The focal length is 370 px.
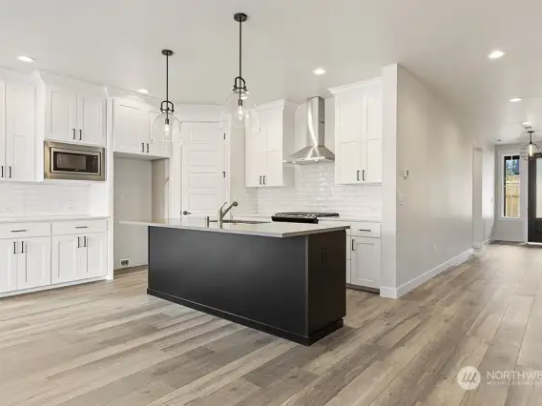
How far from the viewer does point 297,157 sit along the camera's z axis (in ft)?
19.1

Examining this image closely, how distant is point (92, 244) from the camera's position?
16.6ft

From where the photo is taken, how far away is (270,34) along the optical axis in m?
3.52

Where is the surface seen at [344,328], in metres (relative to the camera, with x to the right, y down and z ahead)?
(0.66, 1.12, 3.31)

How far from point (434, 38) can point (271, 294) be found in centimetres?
287

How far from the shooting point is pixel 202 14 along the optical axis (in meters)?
3.14

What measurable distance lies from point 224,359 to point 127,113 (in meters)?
4.14

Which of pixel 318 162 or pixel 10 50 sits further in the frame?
pixel 318 162

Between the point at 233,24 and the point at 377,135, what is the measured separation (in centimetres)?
240

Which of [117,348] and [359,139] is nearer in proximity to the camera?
[117,348]

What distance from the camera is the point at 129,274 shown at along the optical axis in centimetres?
564

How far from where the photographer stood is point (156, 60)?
4.19 meters

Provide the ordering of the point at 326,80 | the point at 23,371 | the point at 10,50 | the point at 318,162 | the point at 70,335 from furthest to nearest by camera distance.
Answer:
the point at 318,162
the point at 326,80
the point at 10,50
the point at 70,335
the point at 23,371

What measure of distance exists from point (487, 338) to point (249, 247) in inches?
83.5

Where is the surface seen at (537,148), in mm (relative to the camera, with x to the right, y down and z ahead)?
(6343, -1305, 8861)

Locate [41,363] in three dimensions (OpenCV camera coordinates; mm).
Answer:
(-1598, 1119, 2576)

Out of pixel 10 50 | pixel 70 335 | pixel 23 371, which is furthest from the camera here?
pixel 10 50

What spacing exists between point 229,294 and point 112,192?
2788 millimetres

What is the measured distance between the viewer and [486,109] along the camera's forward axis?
6.37 metres

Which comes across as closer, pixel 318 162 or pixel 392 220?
pixel 392 220

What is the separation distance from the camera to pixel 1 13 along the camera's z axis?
3.13 meters

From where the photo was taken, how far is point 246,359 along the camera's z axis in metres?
2.65

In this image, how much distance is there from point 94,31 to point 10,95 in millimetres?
1915
